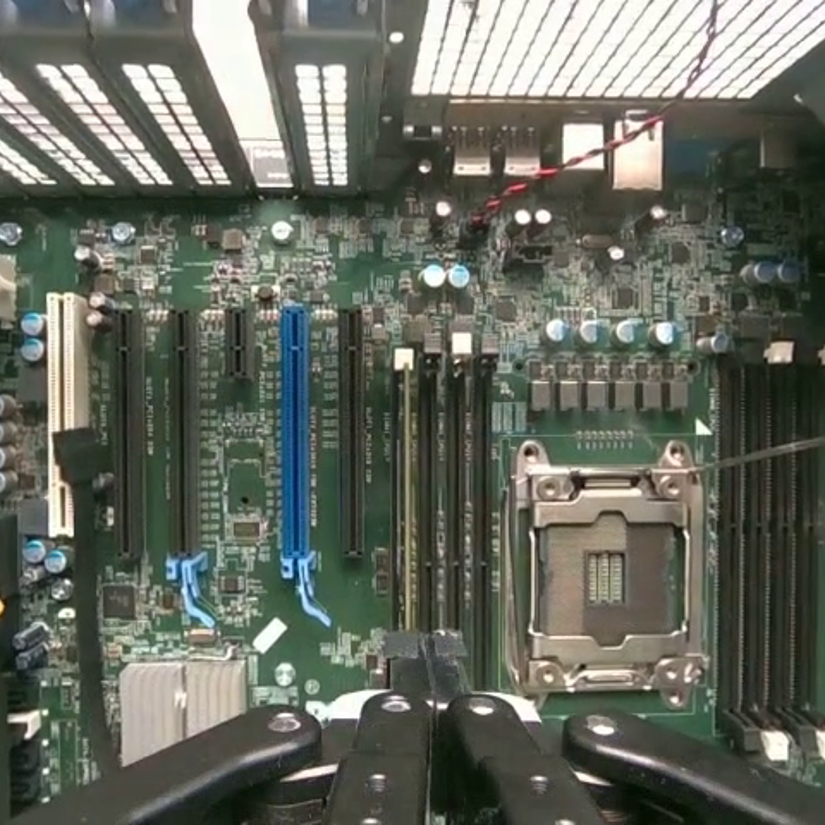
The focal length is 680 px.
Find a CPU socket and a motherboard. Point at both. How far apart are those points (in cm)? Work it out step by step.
CPU socket: pixel (611, 533), depth ≈ 25.5 cm
Motherboard: pixel (408, 413), depth ≈ 23.3 cm
Gap across the image ≈ 9.0 cm
Depth gap = 25.5 - 23.3 = 2.2 cm
Straight-line distance = √(gap across the image² + depth gap²) = √(9.0² + 2.2²) = 9.3 cm
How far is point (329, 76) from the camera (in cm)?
16.2
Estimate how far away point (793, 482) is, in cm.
26.0
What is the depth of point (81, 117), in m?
0.184
